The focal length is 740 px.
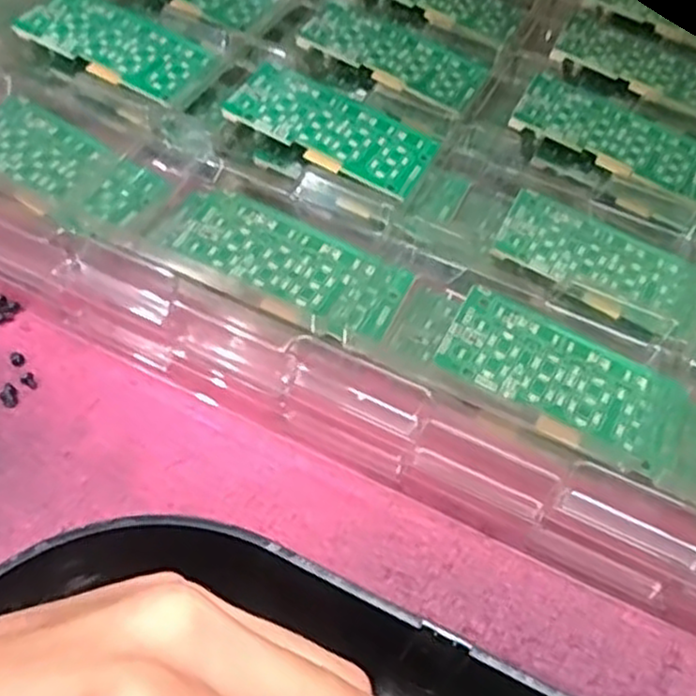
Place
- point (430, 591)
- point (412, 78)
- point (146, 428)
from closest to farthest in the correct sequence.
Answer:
point (430, 591) → point (146, 428) → point (412, 78)

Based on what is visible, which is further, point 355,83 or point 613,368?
point 355,83

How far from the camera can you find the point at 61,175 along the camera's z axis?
323 mm

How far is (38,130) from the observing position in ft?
1.097

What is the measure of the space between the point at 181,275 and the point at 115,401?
0.186ft

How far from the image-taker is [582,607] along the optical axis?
0.842 feet

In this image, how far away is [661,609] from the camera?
0.257 metres

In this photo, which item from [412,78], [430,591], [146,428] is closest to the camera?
[430,591]

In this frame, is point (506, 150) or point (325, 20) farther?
point (325, 20)

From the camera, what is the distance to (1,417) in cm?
28.0

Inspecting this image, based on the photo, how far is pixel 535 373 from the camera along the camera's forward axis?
0.284 m

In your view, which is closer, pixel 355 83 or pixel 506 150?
pixel 506 150

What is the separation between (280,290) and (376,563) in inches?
4.46

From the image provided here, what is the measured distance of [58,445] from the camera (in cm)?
27.6

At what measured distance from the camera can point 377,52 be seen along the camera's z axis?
14.63 inches

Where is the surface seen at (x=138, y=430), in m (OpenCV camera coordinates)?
(-0.080, 0.031, 0.282)

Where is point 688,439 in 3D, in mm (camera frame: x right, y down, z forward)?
(130, 35, 282)

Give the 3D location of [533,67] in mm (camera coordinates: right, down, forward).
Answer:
(94, -143, 375)

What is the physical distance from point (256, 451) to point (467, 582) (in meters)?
0.090

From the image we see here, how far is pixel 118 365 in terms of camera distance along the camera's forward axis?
11.55 inches

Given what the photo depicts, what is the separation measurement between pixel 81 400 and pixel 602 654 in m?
0.210

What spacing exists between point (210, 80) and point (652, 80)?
0.750 feet

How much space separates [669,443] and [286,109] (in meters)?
0.216
